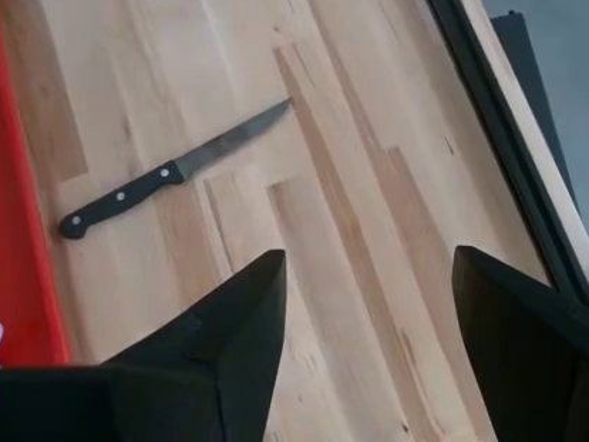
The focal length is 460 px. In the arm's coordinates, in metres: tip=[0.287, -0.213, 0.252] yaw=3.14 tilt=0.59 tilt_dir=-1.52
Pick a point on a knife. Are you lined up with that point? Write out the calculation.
Knife: at (171, 174)
Going straight down, the gripper lands at: (348, 285)
Gap right in the picture: about -0.141 m
Gap up in the picture: about 0.088 m
Picture right, in the arm's axes = (cos(yaw), sin(yaw)) = (cos(3.14), sin(3.14)) = (-1.000, 0.002)
Picture up, in the arm's axes = (-sin(yaw), cos(yaw)) = (-0.002, -1.000)
Move = gap right * picture right + gap up * picture up = -0.141 * (-1.000, 0.002) + 0.088 * (-0.002, -1.000) = (0.141, -0.088) m
Target = tip + move = (0.287, -0.213) + (0.141, -0.088) = (0.428, -0.301) m
Distance to move = sqrt(0.141^2 + (-0.088)^2) = 0.166 m
Lined up (within 0.02 m)? 0.166 >= 0.02, so no
